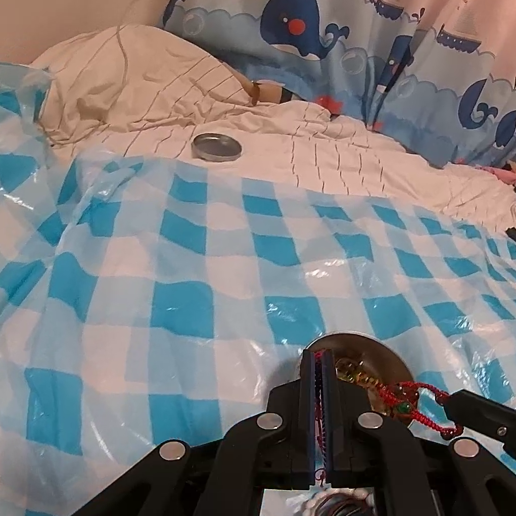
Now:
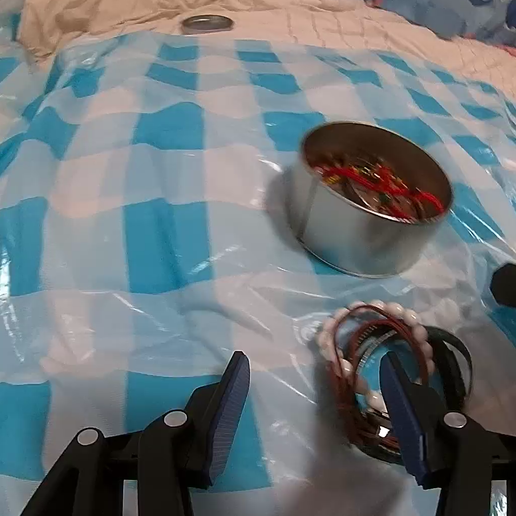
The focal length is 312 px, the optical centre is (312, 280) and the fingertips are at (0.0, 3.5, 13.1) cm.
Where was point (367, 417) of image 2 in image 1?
out of view
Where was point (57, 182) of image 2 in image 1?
[83, 351]
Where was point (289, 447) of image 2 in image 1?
out of view
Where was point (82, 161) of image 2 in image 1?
[104, 331]
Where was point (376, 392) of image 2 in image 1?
out of view
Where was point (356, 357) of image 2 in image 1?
out of view
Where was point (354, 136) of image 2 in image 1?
[342, 344]
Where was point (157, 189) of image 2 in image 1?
[177, 382]
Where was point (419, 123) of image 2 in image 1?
[402, 302]
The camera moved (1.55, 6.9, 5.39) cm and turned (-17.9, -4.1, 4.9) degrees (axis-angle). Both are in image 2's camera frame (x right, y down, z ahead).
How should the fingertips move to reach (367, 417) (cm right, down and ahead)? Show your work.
In image 1: out of view, so can't triangulate
Estimated depth ~ 12.3 cm
Right of the camera ~ 2.3 cm
Down from the camera ~ 5.9 cm
From the fingertips = (right, down, depth) - fingertips = (2.3, 5.9, 12.3) - (0.0, 3.5, 13.1) = (2.3, 2.4, -0.8) cm
Between the fingers? no
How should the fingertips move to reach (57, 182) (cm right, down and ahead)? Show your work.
In image 1: (83, 351)
Lens distortion: too large to triangulate
Estimated depth ~ 14.3 cm
Right of the camera ~ -16.4 cm
Down from the camera ~ -6.3 cm
From the fingertips = (right, down, depth) - fingertips = (-16.4, -6.3, 14.3) - (0.0, 3.5, 13.1) = (-16.4, -9.8, 1.2) cm
Between the fingers? no
